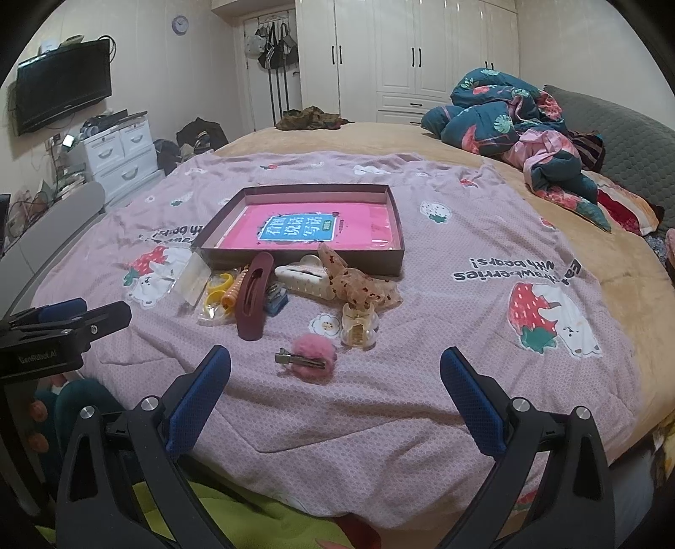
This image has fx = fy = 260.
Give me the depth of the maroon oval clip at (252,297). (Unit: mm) The depth is 274 mm.
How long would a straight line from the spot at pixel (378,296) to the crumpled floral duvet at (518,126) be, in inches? Close to 43 in.
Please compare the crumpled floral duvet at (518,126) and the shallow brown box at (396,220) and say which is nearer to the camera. Going with the shallow brown box.
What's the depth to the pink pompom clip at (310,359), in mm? Estimated at 211 mm.
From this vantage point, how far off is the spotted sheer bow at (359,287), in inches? It's about 10 in away.
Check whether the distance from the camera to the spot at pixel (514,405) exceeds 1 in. Yes
